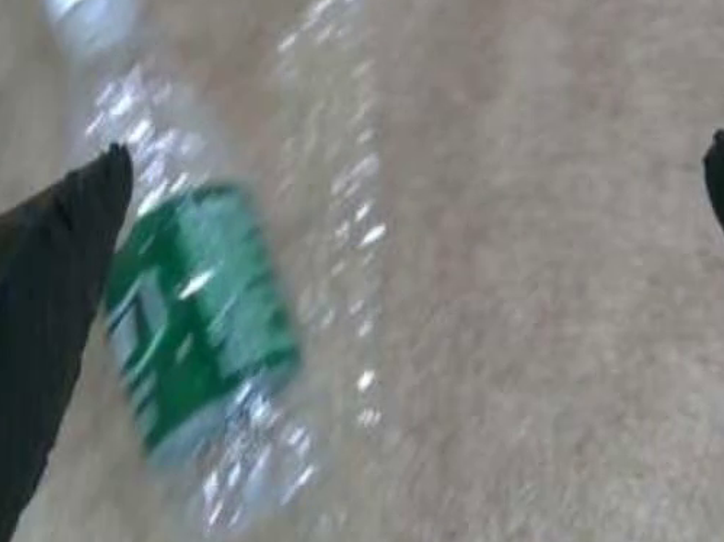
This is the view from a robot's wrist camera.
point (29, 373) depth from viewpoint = 10.1 centimeters.
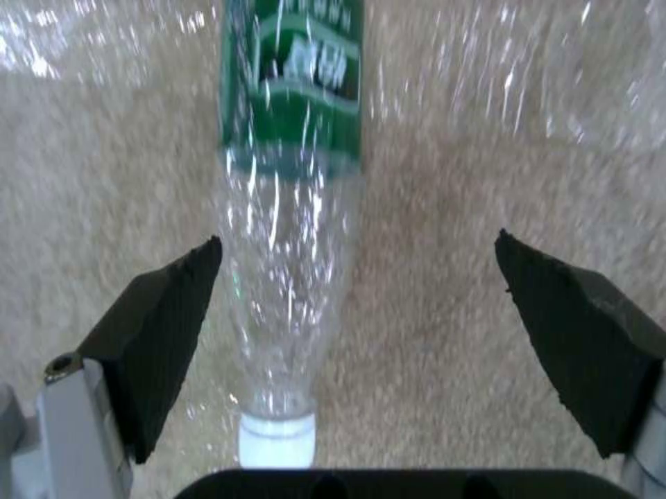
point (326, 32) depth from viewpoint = 13.7 centimeters.
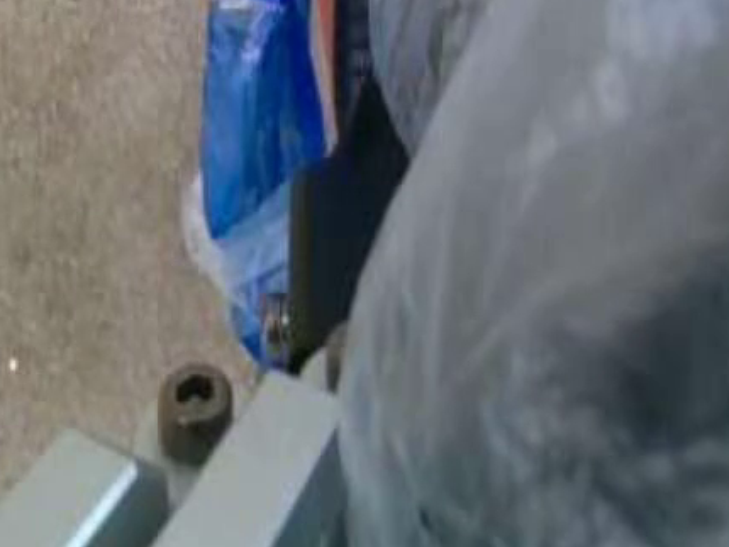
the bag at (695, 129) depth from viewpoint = 5.8 centimeters.
